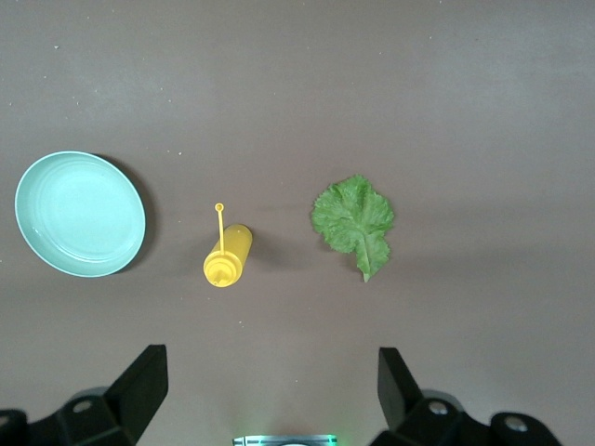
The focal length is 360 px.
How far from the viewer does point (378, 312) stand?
2.005 feet

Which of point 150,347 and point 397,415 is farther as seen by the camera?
point 150,347

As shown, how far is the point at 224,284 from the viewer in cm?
43.7

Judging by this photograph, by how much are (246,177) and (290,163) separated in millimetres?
71

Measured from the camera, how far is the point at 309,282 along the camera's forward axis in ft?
1.96

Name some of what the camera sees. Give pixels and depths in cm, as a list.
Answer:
- crinkled green lettuce leaf (353, 222): 55.9 cm
- mint-green plate (79, 214): 56.7 cm
- yellow squeeze bottle (228, 255): 44.2 cm

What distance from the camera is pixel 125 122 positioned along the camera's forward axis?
536 mm

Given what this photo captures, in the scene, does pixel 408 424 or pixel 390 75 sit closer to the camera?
pixel 408 424

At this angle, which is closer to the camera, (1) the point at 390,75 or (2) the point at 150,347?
(2) the point at 150,347

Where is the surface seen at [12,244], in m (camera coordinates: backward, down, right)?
(-0.587, 0.033, -0.473)

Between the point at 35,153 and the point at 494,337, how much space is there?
0.81 meters

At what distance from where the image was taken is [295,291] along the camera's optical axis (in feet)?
1.98

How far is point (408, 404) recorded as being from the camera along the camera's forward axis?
0.11 metres

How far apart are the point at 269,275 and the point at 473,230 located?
0.34m

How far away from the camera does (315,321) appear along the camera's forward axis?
61.7 cm

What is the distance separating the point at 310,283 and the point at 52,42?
1.719ft

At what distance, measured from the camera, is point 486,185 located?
55.4 centimetres

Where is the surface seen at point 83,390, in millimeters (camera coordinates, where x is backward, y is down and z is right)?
(-656, 306, -399)
